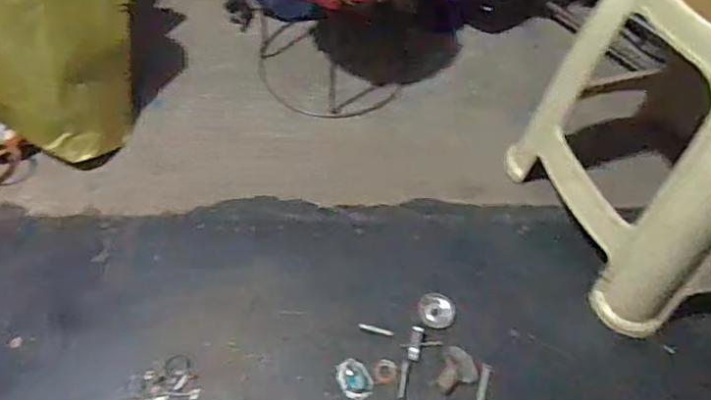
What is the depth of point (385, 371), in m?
0.710
